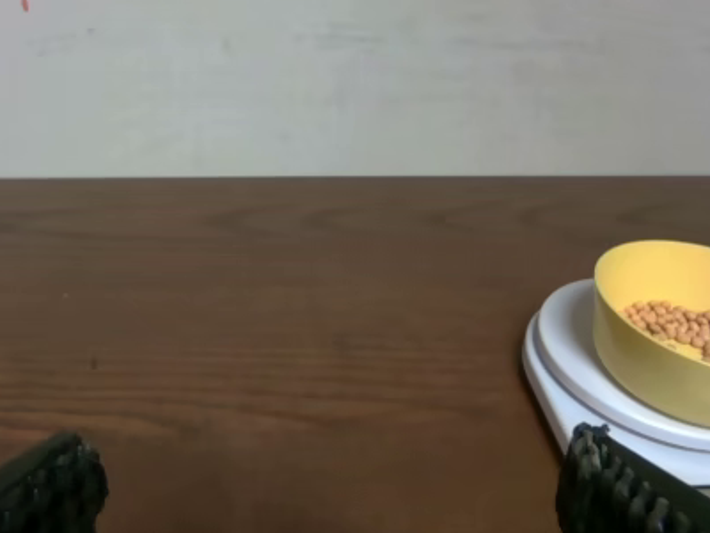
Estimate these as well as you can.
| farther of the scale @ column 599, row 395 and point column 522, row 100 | point column 522, row 100 |
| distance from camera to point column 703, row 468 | 11.1in |
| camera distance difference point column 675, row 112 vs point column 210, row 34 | 4.4in |
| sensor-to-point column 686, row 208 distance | 23.7in |
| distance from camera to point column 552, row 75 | 23.5in |
